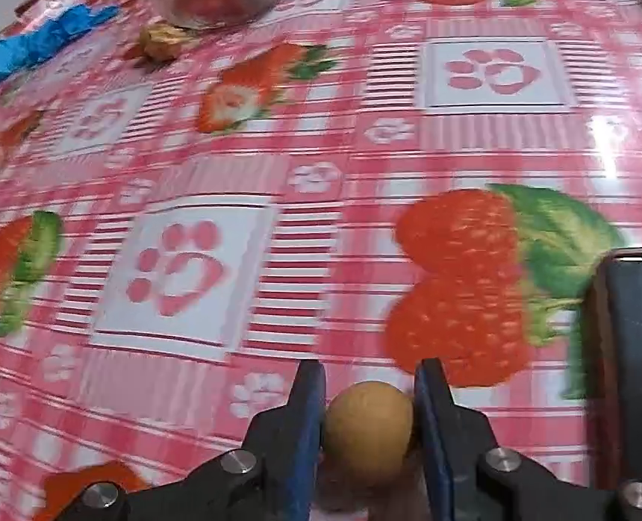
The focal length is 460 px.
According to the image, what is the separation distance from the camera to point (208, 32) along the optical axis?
0.321 meters

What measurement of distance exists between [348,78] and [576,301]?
163mm

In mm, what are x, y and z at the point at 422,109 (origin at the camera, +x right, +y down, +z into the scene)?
(46, -70, 200)

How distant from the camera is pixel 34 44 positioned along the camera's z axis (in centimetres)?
46.0

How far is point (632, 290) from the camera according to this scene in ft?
0.371

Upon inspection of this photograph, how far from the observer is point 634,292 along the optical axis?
112 millimetres

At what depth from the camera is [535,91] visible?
0.189 metres

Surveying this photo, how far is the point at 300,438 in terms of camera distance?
0.088 metres

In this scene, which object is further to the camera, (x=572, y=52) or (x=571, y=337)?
(x=572, y=52)

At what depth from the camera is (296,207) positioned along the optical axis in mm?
183

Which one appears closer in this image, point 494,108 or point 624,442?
point 624,442

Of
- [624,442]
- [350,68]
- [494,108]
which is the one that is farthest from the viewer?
[350,68]

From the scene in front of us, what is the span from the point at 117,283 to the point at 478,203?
0.498 feet

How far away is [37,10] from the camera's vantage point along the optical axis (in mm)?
547

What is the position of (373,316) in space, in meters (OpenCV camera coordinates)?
(0.017, 0.018, 0.147)

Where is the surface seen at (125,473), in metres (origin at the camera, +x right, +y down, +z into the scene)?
(-0.068, 0.072, 0.134)

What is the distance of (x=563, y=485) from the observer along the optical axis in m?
0.065

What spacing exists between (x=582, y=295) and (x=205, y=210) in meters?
0.153

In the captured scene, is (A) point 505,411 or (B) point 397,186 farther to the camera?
(B) point 397,186

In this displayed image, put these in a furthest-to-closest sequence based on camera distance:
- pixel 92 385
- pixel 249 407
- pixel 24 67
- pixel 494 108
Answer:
pixel 24 67, pixel 494 108, pixel 92 385, pixel 249 407

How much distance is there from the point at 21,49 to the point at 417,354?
2.120 feet

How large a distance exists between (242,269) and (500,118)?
0.417 ft

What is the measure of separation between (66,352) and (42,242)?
3.30 inches
